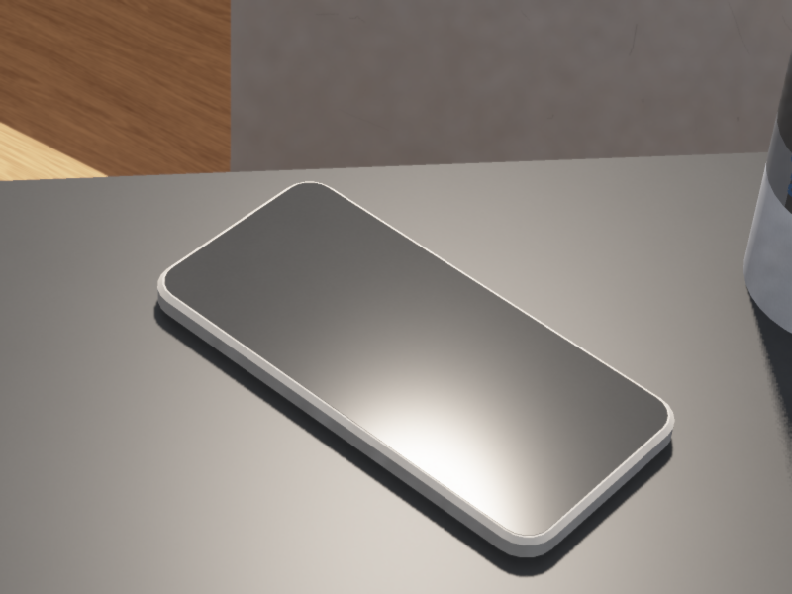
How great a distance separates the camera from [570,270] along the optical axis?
0.646m

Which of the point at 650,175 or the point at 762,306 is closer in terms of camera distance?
the point at 762,306

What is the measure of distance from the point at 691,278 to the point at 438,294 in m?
0.079

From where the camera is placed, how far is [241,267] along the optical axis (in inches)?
24.69

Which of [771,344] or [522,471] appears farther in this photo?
[771,344]

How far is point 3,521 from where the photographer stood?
56.5 centimetres

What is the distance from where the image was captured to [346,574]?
0.559 meters

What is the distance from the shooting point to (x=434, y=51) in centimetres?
147.0

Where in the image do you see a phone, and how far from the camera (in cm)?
(419, 366), 60.2 cm

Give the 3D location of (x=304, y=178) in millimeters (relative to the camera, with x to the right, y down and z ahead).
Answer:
(-28, -36, 669)

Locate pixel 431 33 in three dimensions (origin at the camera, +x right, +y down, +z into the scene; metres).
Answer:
(0.024, -0.177, 1.461)

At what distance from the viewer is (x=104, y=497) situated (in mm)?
573

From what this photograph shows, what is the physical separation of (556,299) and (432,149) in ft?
2.940

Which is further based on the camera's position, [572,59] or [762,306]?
[572,59]

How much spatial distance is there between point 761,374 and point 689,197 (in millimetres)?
77

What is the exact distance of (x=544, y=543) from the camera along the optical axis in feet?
1.843

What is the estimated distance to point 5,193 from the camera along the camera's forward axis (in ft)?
2.155

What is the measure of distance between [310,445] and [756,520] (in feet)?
0.399
